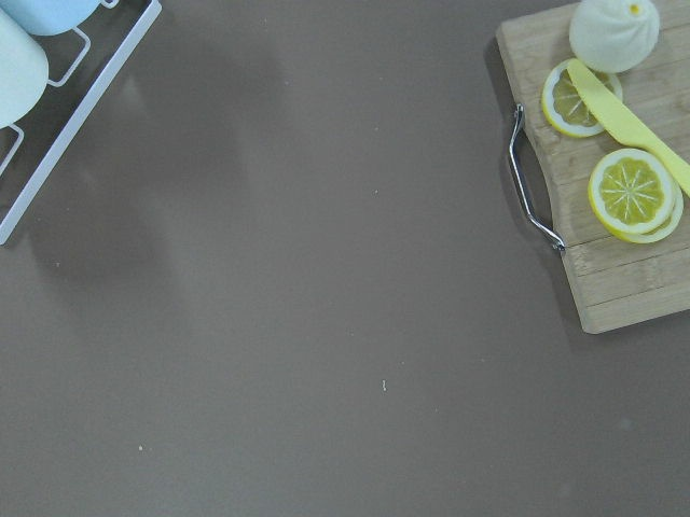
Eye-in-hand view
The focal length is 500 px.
- How much distance separates the camera from point (234, 433)?
- 37.2 cm
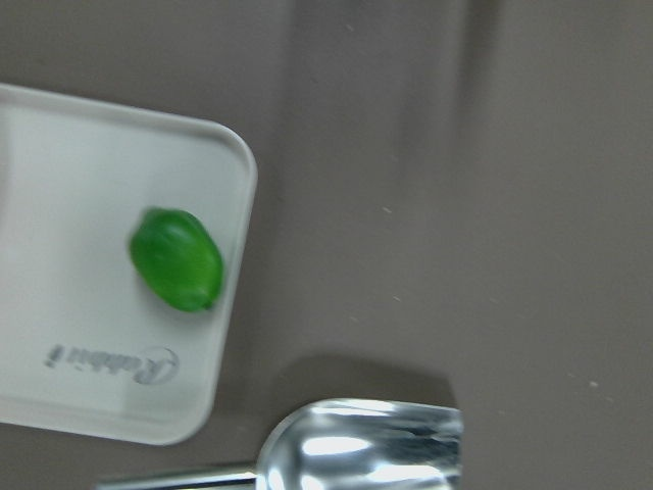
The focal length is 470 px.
- How much distance separates the camera from point (517, 352)?
- 34.3 cm
